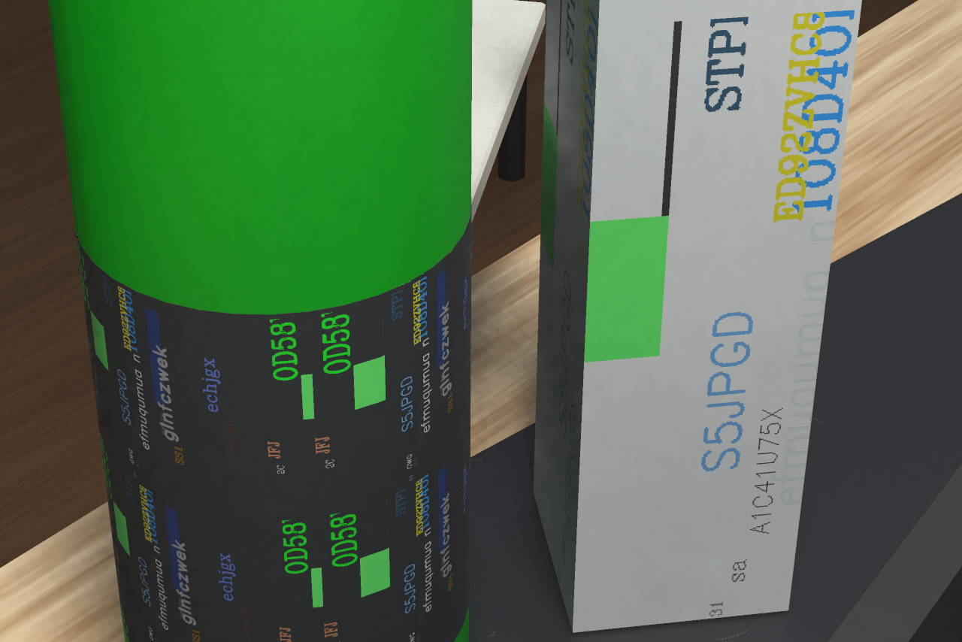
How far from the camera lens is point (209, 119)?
1.323ft

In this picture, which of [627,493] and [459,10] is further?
[627,493]

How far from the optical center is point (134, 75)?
0.403 meters

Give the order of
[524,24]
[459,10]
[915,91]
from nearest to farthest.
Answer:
[459,10] → [524,24] → [915,91]

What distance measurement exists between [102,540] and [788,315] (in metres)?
0.216

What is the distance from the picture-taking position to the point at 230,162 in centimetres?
40.8

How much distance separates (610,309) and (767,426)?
0.060m

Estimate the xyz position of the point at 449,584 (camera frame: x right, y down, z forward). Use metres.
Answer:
(-0.008, 0.063, 0.501)

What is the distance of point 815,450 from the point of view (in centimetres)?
64.4

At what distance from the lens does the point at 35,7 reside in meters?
2.474

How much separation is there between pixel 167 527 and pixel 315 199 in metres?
0.097

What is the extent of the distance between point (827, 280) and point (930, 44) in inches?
15.18

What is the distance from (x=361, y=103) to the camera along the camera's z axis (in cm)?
40.8

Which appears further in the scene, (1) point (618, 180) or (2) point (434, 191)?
(1) point (618, 180)

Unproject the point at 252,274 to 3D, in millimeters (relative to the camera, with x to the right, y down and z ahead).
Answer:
(-46, -9, 423)

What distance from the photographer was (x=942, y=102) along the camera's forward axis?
2.738 feet

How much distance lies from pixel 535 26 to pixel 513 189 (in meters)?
1.531

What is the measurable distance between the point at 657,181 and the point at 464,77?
0.262 feet

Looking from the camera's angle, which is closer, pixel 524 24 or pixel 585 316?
pixel 585 316

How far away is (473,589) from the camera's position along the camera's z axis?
59.0 centimetres

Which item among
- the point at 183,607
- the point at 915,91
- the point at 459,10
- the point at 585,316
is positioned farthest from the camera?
the point at 915,91

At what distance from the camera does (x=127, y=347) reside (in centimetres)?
44.7

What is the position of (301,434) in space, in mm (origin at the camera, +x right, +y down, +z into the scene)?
(-38, 24, 446)
